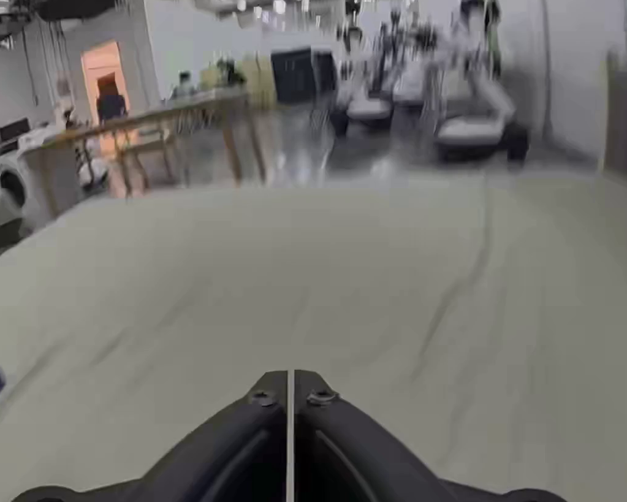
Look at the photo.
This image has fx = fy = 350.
Of the surface at <23, 368> and the surface at <516, 48>, which is a longer way from the camera?
[1] the surface at <516, 48>
[2] the surface at <23, 368>
[1] the surface at <516, 48>
Which sits in front relative to the camera, the surface at <112, 467> or the surface at <557, 32>?
[1] the surface at <557, 32>
[2] the surface at <112, 467>
[2] the surface at <112, 467>
the camera and the surface at <427, 167> more than 6 metres apart?
[1] No
[2] Yes
[1] No
Tell me how far into the scene the surface at <412, 234> sits, measured from the camera.
[1] 0.19 metres
[2] 0.30 metres
[3] 0.69 metres
[4] 0.45 metres
[3] 0.69 metres
